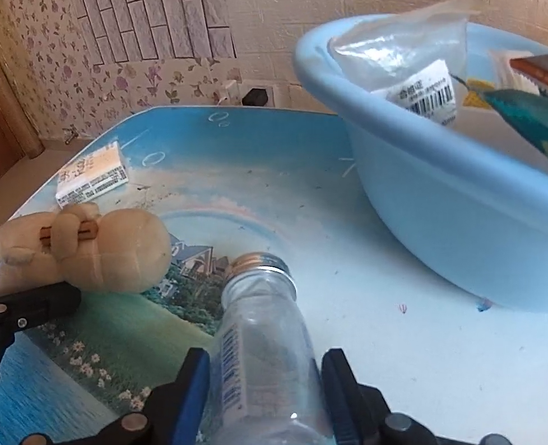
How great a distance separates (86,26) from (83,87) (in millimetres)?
321

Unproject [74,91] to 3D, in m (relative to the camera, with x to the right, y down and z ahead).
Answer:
(-0.867, -0.609, 1.265)

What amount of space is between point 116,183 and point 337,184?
0.17 meters

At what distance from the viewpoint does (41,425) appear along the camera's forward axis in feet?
0.39

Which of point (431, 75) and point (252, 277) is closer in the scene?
point (431, 75)

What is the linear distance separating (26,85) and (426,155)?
2.06m

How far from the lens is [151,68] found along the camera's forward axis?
99.1cm

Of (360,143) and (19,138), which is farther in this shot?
(19,138)

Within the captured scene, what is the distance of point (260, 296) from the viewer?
0.423 feet

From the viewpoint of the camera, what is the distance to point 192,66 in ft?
3.03

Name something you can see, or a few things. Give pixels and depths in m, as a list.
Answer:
- blue basin (467, 186): 0.077 m
- metal cap (259, 261): 0.149 m

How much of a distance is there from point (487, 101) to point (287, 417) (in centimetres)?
10.0

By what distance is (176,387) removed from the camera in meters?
0.09

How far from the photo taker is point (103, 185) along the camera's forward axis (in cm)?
25.2

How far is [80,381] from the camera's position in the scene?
0.455 feet

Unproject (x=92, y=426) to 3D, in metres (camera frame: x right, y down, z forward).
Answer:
(-0.084, 0.091, 0.121)

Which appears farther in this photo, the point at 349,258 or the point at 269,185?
the point at 269,185

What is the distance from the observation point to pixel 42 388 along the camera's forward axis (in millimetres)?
136
